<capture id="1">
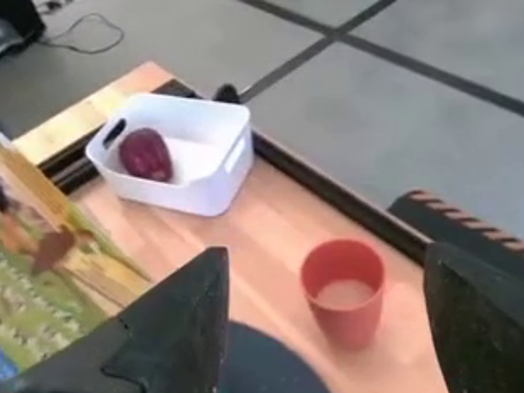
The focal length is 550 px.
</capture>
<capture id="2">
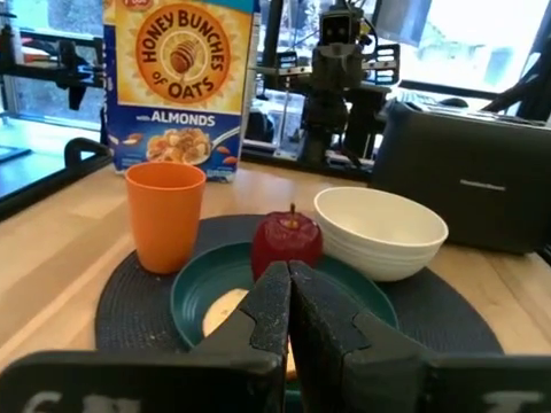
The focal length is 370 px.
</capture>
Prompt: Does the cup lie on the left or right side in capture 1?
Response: right

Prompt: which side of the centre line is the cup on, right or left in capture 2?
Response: left

